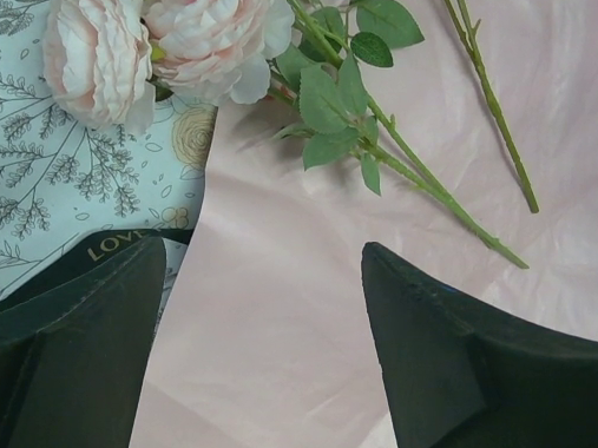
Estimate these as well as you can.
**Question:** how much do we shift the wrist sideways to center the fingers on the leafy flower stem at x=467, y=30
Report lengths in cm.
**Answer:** right: 15.7

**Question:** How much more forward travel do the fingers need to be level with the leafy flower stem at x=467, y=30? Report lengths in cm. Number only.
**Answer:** 24.5

